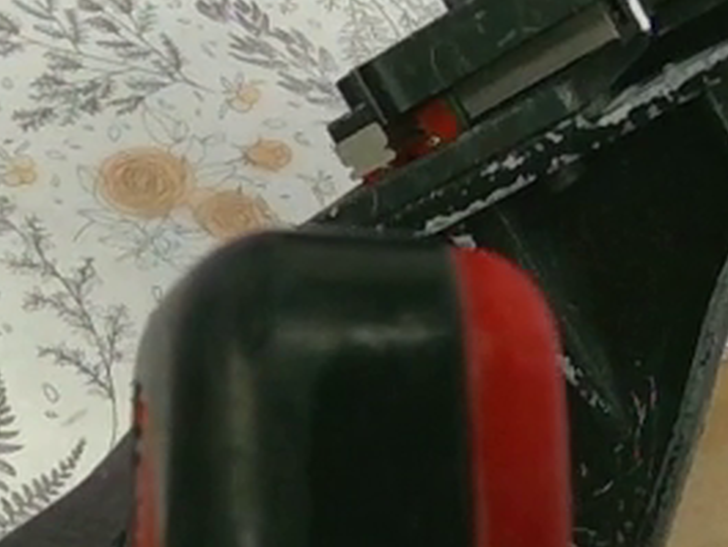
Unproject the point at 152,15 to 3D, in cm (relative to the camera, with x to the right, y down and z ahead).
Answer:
(-10.2, -12.3, 56.1)

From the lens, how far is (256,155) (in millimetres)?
513

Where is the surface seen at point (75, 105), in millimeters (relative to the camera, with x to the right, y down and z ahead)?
(-128, -74, 516)

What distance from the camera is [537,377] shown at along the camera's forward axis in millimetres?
67

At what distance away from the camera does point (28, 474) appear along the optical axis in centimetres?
40.2

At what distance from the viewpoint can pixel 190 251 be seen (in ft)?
1.557

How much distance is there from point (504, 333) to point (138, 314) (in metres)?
0.396

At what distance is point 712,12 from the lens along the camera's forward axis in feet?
0.562

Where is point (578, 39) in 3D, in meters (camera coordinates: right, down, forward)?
(0.032, -0.035, 0.179)

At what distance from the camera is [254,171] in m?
0.506

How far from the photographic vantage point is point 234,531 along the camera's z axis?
6.2 cm

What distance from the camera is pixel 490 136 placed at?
0.170 metres

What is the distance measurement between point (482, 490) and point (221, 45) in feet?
1.675

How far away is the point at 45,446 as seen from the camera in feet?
1.345
